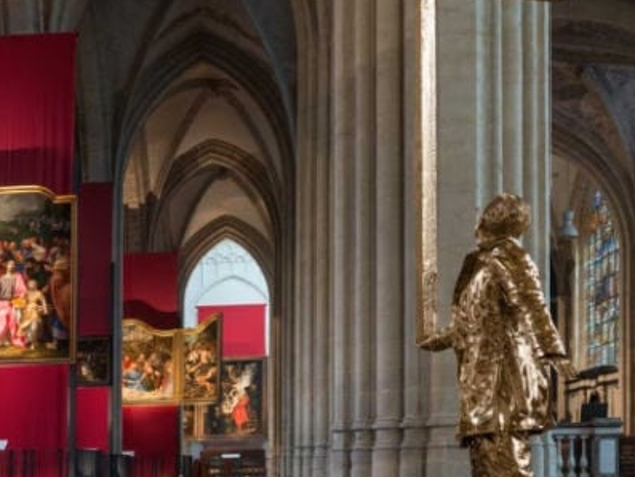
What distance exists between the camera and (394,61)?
12780 millimetres

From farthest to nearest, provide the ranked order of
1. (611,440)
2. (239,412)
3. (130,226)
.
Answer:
(239,412) > (130,226) > (611,440)

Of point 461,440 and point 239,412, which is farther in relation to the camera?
point 239,412

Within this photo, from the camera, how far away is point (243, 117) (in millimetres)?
42269

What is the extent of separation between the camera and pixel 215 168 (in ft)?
164

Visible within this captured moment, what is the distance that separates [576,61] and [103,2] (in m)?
10.6

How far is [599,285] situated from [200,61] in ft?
53.9

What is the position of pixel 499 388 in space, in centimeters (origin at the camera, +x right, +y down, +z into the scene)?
(91, 74, 781)

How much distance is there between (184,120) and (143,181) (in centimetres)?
235

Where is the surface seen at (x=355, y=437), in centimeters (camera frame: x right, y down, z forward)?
(31, 160, 1270)

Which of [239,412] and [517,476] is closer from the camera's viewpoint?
[517,476]

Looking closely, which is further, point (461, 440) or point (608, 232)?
point (608, 232)

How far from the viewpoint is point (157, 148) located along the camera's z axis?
43.9m

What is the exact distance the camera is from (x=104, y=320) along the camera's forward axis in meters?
27.7

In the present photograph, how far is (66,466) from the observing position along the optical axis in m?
21.4

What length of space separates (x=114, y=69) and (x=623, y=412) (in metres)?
16.7

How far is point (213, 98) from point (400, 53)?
29.9 meters

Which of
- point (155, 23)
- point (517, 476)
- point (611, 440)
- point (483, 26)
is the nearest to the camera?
point (517, 476)

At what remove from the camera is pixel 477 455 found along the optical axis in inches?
309

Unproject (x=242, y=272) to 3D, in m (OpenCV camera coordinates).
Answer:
(-2.80, 1.28, 58.92)

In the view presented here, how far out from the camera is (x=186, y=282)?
2225 inches

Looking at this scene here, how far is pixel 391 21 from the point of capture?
12.9m

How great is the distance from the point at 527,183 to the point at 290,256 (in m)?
26.1
